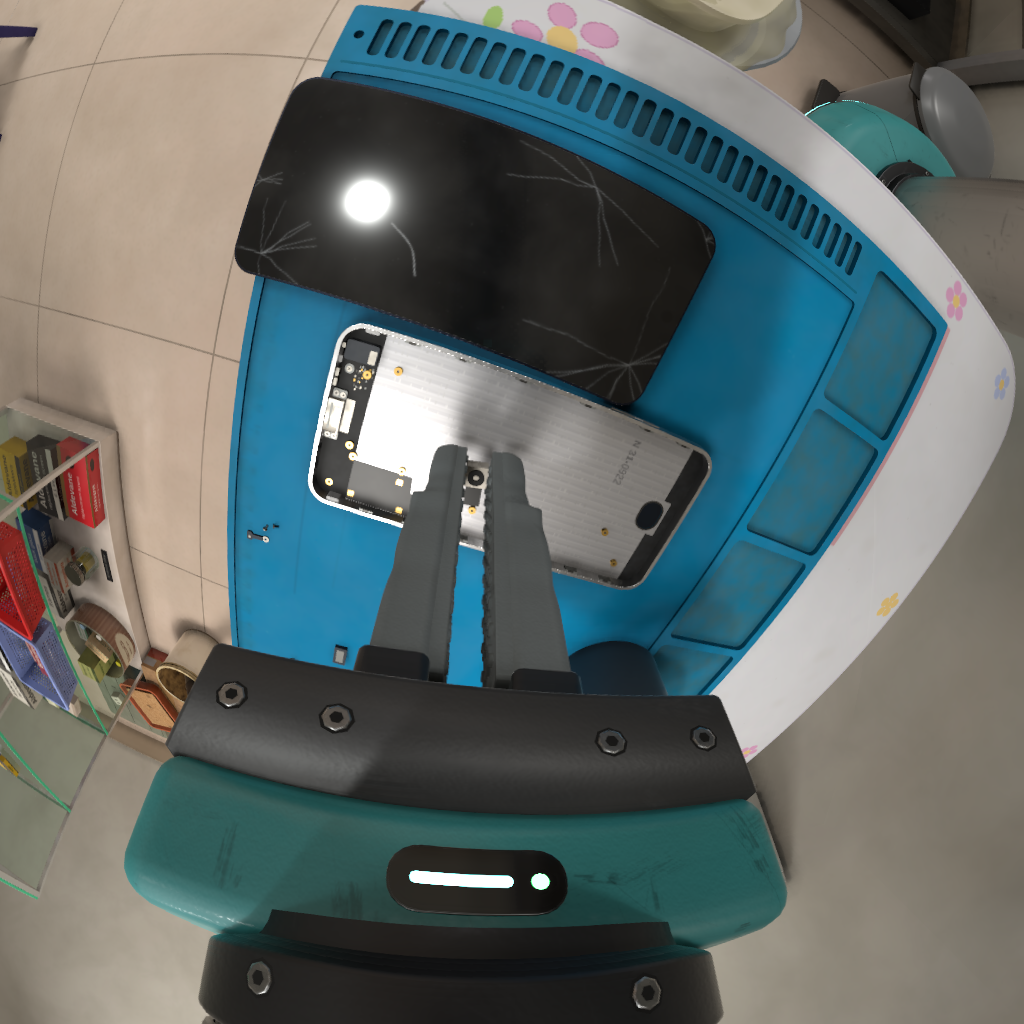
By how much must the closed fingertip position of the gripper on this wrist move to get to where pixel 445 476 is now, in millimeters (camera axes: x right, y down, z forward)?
(-7, 5, -29)

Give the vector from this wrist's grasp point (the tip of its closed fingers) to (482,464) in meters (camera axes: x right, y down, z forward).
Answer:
(0.002, -0.001, -0.004)

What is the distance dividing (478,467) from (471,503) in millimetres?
18

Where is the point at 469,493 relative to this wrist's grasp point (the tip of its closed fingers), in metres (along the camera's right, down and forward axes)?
(-0.003, 0.009, 0.004)

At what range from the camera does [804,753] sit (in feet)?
2.056

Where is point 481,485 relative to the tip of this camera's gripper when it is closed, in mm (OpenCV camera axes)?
(2, 6, -3)

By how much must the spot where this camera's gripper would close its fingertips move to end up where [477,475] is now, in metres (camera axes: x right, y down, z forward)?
(0.001, 0.003, -0.006)

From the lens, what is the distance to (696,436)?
18.1cm

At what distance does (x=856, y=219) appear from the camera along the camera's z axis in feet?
0.432

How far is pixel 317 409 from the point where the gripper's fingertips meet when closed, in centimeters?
6.9

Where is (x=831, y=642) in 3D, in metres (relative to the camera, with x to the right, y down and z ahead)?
(0.227, 0.093, 0.265)

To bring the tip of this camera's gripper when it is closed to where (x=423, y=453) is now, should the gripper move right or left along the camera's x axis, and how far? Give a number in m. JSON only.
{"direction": "left", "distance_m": 0.022}

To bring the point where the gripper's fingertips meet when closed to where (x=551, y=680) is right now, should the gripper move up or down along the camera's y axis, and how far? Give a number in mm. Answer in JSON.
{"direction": "down", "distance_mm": 45}

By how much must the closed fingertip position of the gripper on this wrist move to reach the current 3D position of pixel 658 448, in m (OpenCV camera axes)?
(0.073, -0.011, 0.015)

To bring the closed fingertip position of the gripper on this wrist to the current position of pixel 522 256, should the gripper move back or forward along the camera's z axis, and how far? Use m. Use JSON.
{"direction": "back", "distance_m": 0.031}

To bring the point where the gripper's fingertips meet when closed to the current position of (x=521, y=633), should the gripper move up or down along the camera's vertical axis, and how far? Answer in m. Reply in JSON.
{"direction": "down", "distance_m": 0.039}

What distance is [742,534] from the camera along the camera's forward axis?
0.675 feet

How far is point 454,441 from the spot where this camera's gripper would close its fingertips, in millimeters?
19
